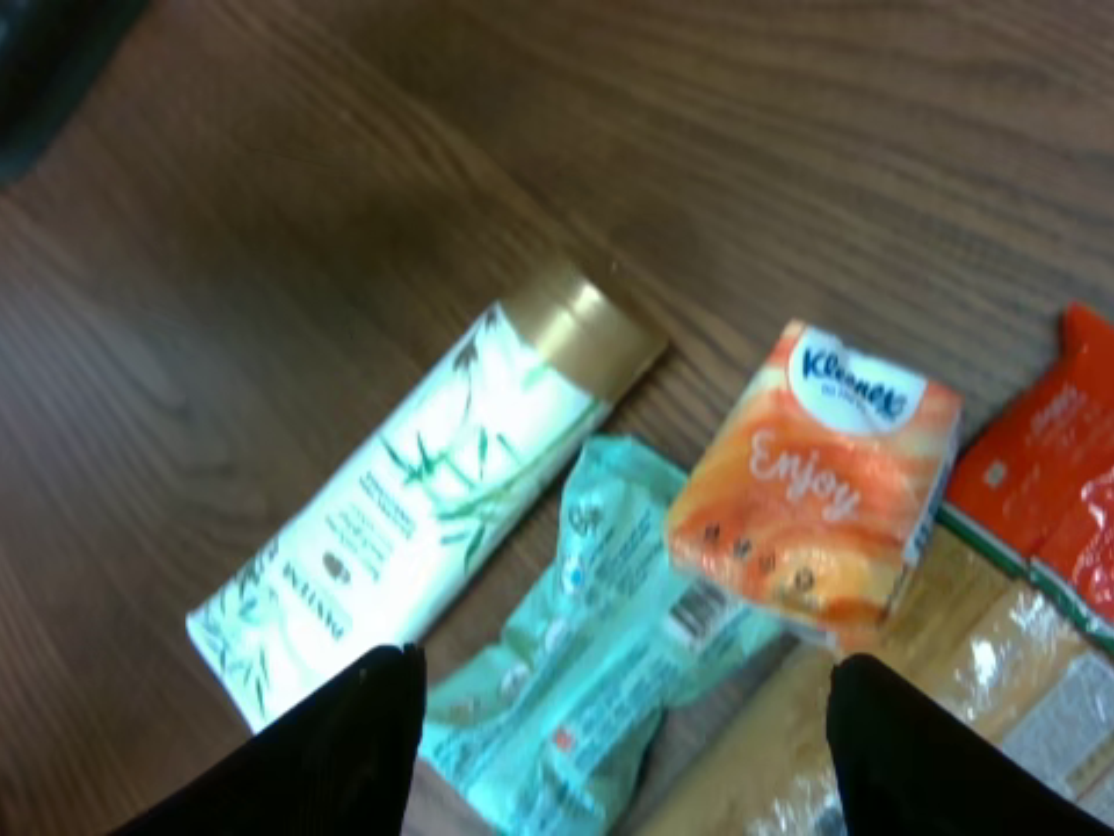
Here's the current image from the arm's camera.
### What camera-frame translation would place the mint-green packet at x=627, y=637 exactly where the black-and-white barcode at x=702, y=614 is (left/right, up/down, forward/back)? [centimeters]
right by 2; up by 1; back by 0

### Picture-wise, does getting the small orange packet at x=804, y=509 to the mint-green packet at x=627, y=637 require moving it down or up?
down

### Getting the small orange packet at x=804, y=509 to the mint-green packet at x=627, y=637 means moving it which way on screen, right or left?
left

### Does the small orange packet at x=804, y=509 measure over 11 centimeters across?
nope

